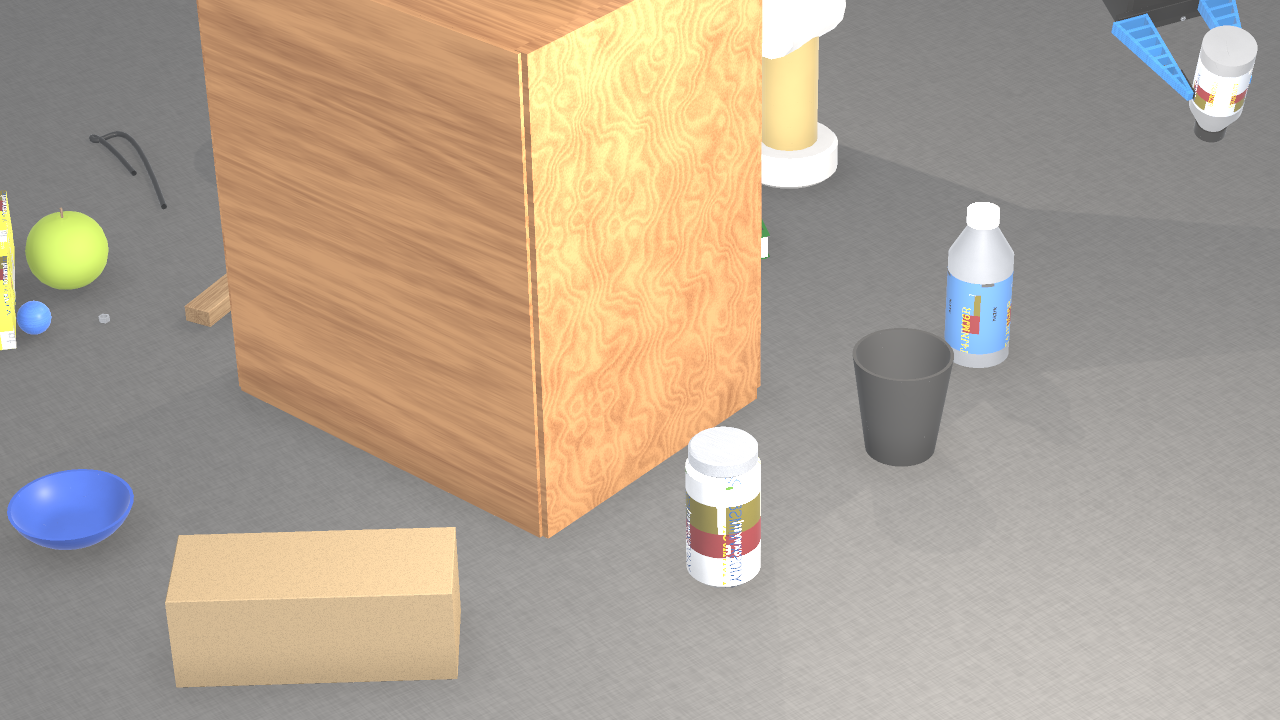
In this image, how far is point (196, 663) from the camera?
2202mm

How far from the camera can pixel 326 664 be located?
2.21m

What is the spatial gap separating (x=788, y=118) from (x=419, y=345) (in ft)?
2.13

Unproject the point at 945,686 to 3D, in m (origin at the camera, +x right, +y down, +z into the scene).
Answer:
(0.240, 0.257, 2.199)

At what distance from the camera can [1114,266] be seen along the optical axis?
9.035 ft

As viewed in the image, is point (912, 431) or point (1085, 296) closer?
point (912, 431)

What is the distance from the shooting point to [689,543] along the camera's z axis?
2.31 meters

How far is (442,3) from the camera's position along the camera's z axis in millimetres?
2223

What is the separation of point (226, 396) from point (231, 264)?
137mm

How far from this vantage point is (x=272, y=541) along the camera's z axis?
2236mm

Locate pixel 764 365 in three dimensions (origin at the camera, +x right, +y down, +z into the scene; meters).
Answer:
(0.116, 0.005, 2.609)

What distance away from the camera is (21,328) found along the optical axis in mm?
2670

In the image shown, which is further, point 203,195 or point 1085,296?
point 203,195

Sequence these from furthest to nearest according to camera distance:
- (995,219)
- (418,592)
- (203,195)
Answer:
(203,195), (995,219), (418,592)

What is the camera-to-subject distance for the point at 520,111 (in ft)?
7.11

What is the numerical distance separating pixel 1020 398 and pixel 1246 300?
0.955 feet

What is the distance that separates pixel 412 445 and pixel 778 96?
644 millimetres
